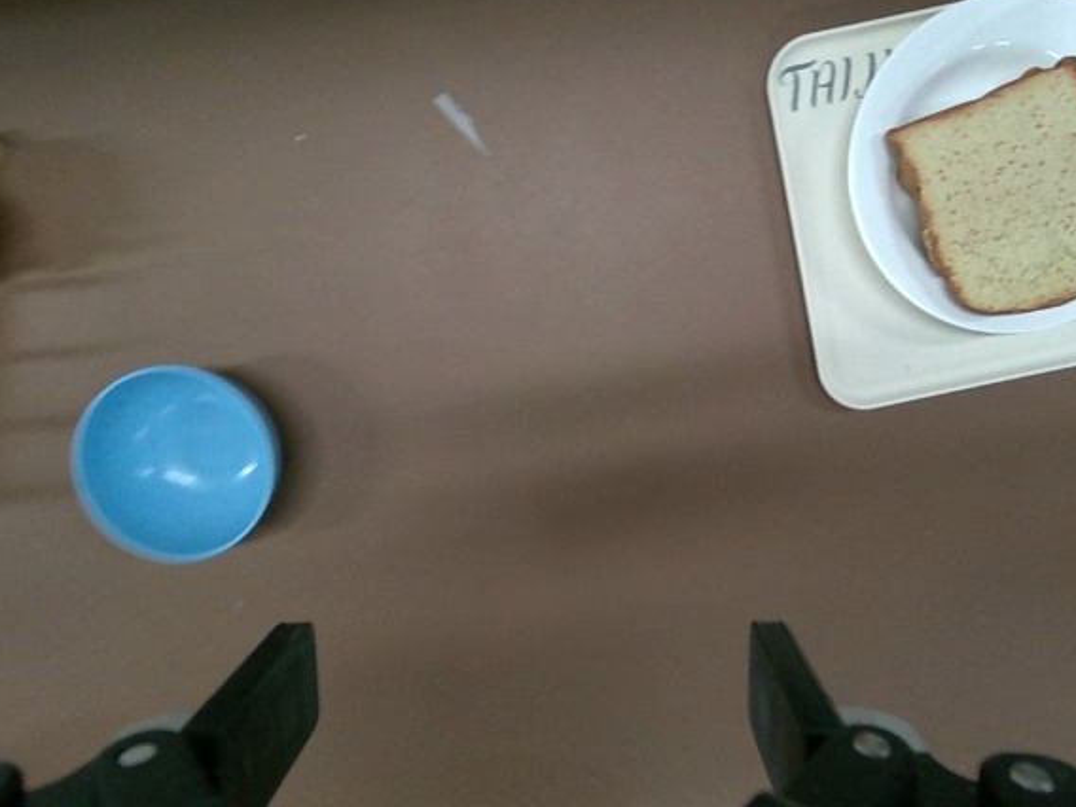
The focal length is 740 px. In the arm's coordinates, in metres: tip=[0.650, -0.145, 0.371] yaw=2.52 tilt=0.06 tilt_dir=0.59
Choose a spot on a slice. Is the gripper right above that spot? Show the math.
Slice: at (1012, 182)
Spot straight below the gripper: (578, 373)
Error right in the picture ≈ 0.280 m
Error up in the picture ≈ 0.124 m
Picture right, in the arm's axes = (cos(yaw), sin(yaw)) = (cos(2.52), sin(2.52)) = (-0.813, 0.582)
Picture up, in the arm's axes = (-sin(yaw), cos(yaw)) = (-0.582, -0.813)
Move = error right * picture right + error up * picture up = 0.280 * (-0.813, 0.582) + 0.124 * (-0.582, -0.813) = (-0.300, 0.062) m
Goal = tip + move = (0.650, -0.145) + (-0.300, 0.062) = (0.350, -0.083) m
Distance to move = sqrt((-0.300)^2 + 0.062^2) = 0.306 m
Lined up (within 0.02 m)? 0.306 >= 0.02, so no
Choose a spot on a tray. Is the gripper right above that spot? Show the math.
Tray: at (860, 355)
Spot straight below the gripper: (578, 373)
Error right in the picture ≈ 0.205 m
Error up in the picture ≈ 0.009 m
Picture right, in the arm's axes = (cos(yaw), sin(yaw)) = (cos(2.52), sin(2.52)) = (-0.813, 0.582)
Picture up, in the arm's axes = (-sin(yaw), cos(yaw)) = (-0.582, -0.813)
Move = error right * picture right + error up * picture up = 0.205 * (-0.813, 0.582) + 0.009 * (-0.582, -0.813) = (-0.172, 0.112) m
Goal = tip + move = (0.650, -0.145) + (-0.172, 0.112) = (0.478, -0.033) m
Distance to move = sqrt((-0.172)^2 + 0.112^2) = 0.205 m
Lined up (within 0.02 m)? 0.205 >= 0.02, so no
